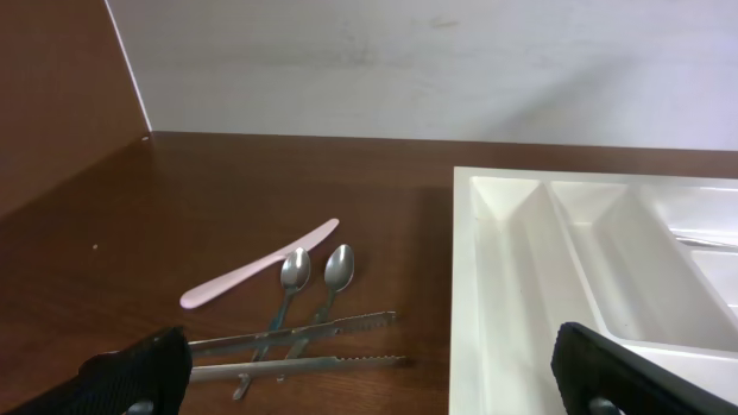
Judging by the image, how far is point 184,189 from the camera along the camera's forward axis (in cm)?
51.8

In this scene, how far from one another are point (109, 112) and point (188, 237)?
0.35m

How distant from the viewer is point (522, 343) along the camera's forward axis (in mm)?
296

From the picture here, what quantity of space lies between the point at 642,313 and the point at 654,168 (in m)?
0.28

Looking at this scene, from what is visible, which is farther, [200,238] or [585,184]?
[200,238]

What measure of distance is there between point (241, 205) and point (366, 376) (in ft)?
0.93

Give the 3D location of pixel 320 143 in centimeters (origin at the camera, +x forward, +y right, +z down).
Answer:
(62.1, -7.8, -10.3)

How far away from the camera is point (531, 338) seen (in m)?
0.30

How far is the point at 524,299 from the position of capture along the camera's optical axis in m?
0.33

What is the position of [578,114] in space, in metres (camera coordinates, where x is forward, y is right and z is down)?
(0.546, 0.300, -0.133)

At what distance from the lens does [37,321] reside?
333 mm

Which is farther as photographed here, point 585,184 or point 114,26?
point 114,26

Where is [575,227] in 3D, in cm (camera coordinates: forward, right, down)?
(40.7, 22.1, 2.2)

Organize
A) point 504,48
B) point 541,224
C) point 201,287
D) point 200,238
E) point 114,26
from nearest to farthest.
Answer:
point 201,287 < point 541,224 < point 200,238 < point 504,48 < point 114,26

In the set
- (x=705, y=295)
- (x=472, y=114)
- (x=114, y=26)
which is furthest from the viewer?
(x=114, y=26)

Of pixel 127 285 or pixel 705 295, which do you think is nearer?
pixel 705 295

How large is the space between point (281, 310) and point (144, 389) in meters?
0.26

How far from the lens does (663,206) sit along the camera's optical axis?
1.238 ft

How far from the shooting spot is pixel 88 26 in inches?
22.97

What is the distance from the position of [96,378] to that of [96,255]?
1.371ft

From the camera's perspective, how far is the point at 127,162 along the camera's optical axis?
1.977 ft

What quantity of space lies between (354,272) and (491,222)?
16.5cm

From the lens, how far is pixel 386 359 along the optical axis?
28.2 cm
